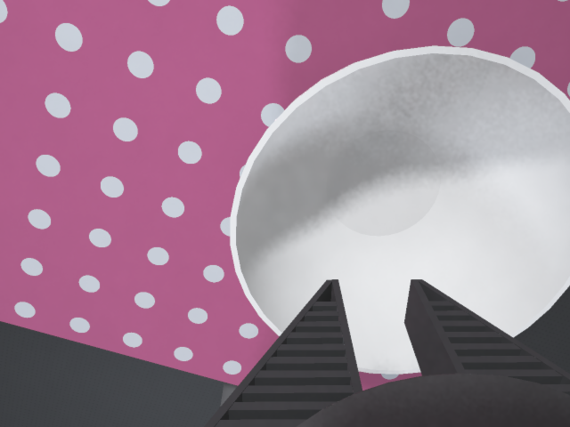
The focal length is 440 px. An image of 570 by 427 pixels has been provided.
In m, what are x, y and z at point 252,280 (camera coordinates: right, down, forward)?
(-0.018, 0.038, 0.250)

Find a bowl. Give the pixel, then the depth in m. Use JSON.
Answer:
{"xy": [410, 197], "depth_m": 0.298}

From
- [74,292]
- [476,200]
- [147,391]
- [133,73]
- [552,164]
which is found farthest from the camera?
[147,391]

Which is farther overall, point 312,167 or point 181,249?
point 181,249

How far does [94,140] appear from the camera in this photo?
0.930 feet

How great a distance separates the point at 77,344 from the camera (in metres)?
1.360

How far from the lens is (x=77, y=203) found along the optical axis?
0.994 ft

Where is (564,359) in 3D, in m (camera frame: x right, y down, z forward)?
(0.887, 0.465, 1.398)

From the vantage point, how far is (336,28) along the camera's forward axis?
255 mm

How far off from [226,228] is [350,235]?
0.287 feet

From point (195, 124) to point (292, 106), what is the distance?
0.102 m

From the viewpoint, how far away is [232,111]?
27.6 centimetres

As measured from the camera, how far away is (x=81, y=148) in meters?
0.286

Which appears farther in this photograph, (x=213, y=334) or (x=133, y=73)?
(x=213, y=334)

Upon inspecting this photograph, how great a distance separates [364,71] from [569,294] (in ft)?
4.476

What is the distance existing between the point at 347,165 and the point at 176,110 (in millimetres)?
114

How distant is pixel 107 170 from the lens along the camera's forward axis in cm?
29.3

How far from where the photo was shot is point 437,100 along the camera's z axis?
0.838ft
